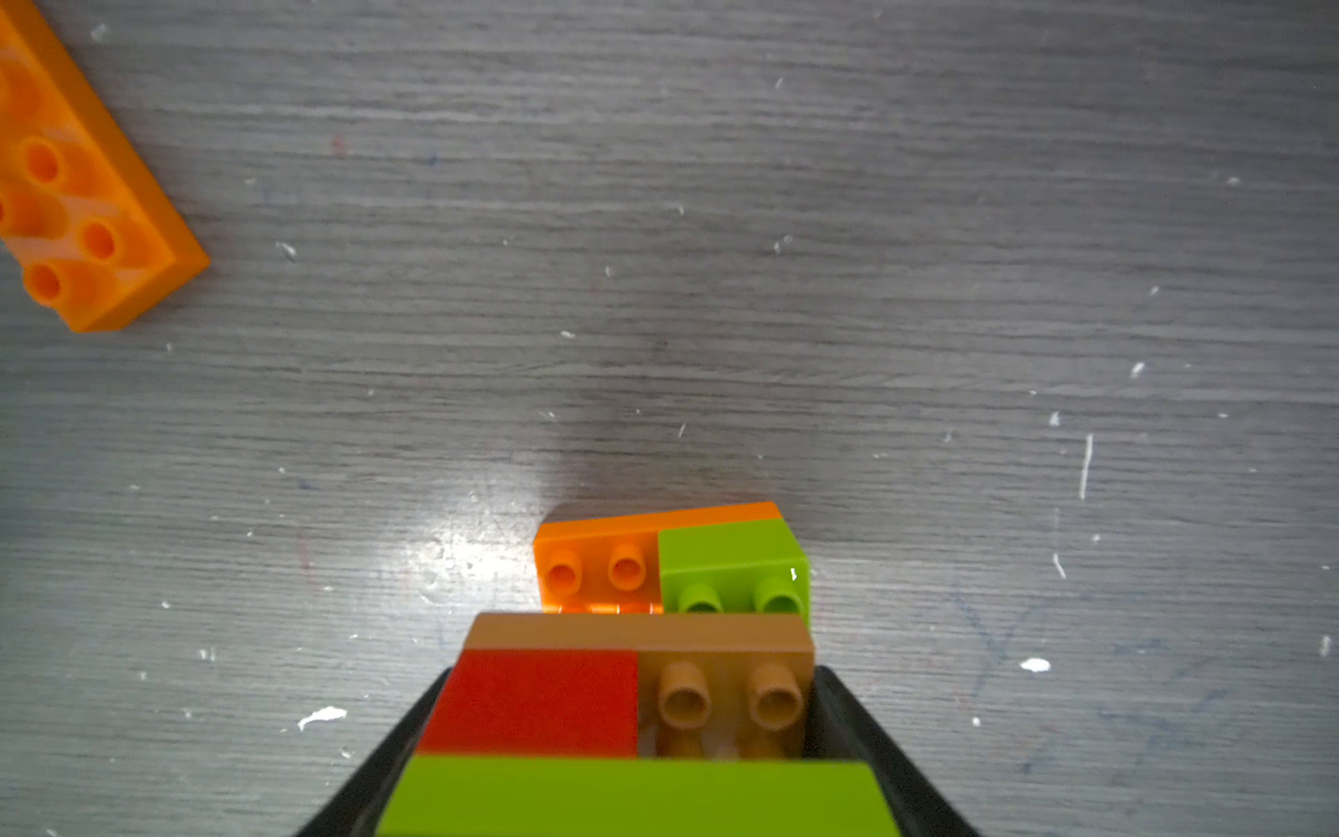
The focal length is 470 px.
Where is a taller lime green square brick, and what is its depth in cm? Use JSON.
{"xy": [732, 568], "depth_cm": 9.8}
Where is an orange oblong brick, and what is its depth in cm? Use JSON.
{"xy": [95, 231], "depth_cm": 9.8}
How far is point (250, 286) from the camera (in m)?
0.113
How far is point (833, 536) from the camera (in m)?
0.125
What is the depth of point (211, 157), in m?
0.106
